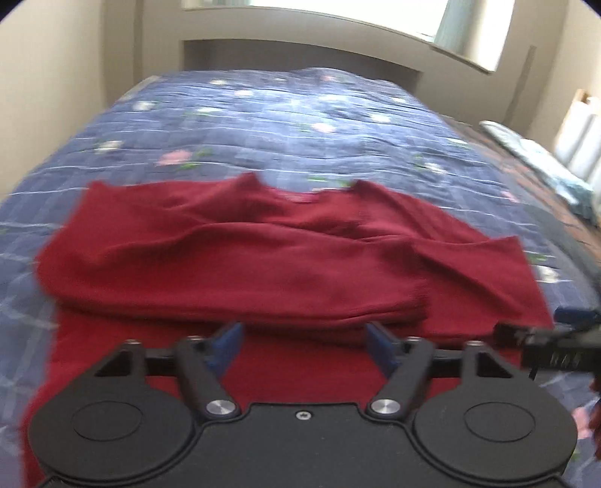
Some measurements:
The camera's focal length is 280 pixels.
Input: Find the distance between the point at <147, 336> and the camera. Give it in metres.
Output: 0.176 metres.
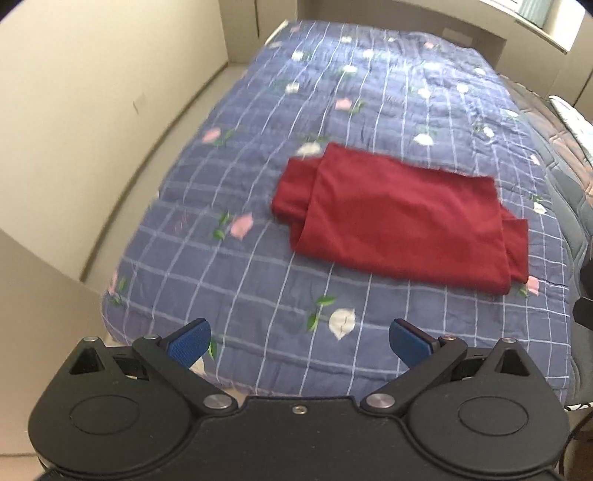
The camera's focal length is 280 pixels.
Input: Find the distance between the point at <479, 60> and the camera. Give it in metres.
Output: 0.821 metres.
